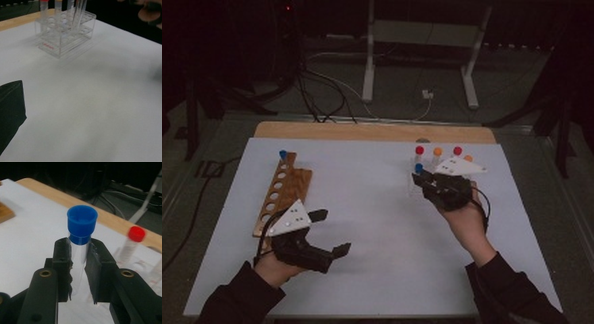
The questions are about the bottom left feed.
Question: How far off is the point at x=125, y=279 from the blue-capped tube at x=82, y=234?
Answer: 2.8 centimetres

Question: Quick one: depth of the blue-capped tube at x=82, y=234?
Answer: 6.9 centimetres

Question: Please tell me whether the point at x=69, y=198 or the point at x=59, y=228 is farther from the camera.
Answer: the point at x=69, y=198

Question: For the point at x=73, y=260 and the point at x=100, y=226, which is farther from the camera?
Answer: the point at x=100, y=226

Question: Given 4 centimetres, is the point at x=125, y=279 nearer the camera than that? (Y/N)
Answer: N

